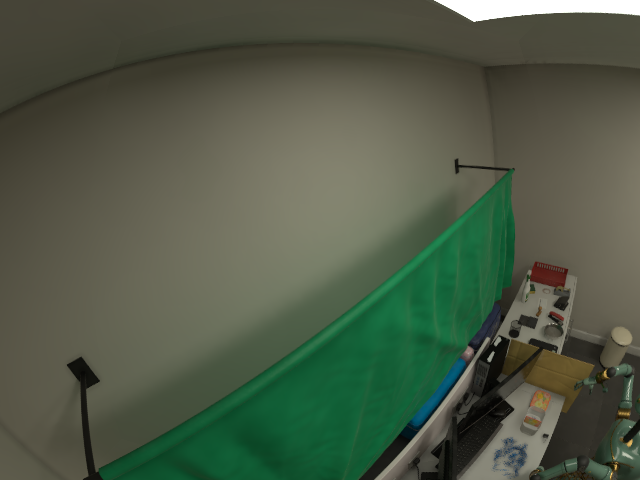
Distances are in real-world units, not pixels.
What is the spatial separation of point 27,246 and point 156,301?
402mm

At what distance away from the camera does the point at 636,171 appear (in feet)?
4.226

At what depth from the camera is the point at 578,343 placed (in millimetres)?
2067

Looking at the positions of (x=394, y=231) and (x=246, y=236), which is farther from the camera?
(x=394, y=231)

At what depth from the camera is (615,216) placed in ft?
5.122

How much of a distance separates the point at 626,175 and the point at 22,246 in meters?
3.340

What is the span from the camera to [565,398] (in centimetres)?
112.4

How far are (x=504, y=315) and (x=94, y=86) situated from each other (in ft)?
12.266

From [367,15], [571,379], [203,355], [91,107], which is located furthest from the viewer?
[571,379]

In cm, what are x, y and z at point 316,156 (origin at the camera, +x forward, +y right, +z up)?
(101.3, -1.2, 29.6)

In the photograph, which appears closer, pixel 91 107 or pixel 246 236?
pixel 91 107

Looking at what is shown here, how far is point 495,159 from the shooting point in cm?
230.8

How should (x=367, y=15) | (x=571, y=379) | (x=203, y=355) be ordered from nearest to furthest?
1. (x=367, y=15)
2. (x=203, y=355)
3. (x=571, y=379)

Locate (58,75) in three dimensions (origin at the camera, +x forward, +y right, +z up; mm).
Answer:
(393, -582, 366)

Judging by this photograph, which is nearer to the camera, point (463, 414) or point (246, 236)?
point (246, 236)

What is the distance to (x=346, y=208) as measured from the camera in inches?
45.53

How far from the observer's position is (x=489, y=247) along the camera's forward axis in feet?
4.283

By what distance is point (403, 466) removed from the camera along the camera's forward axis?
1.026 meters

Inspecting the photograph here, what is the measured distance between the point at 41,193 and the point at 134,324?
1.442 feet

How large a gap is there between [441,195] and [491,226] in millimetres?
428

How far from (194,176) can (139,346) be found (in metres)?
0.522

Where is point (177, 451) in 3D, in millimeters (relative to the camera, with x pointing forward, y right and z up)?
(418, -276, -409)

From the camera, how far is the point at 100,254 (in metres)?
0.611
